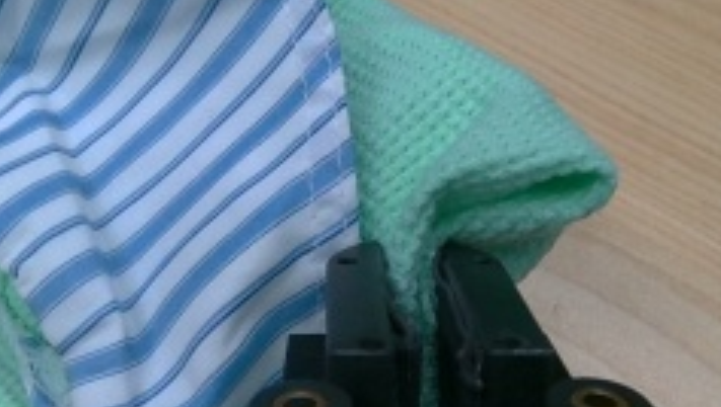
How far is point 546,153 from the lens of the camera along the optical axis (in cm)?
9.6

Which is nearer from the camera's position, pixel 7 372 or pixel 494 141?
pixel 494 141

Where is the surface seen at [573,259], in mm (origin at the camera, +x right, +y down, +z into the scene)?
(50, 13, 155)

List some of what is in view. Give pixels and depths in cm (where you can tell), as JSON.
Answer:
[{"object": "striped cloth", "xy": [120, 101]}, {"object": "green cloth", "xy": [485, 162], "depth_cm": 9.5}]

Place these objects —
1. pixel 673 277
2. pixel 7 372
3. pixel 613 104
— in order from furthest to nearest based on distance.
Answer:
pixel 613 104
pixel 673 277
pixel 7 372

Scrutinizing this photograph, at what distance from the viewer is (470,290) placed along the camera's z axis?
0.09 metres

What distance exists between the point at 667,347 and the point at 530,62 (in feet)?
0.28

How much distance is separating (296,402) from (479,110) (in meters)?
0.05

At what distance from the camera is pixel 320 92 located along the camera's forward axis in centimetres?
10.0

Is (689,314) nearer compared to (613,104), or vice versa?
(689,314)

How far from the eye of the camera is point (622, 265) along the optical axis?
0.504ft

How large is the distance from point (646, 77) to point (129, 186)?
138 mm

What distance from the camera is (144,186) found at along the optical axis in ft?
0.39

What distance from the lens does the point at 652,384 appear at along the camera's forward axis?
13.9 centimetres

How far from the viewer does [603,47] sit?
188mm

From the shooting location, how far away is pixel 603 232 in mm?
158

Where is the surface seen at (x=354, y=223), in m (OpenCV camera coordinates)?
(-0.001, 0.003, 0.099)

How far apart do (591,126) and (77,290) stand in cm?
13.0
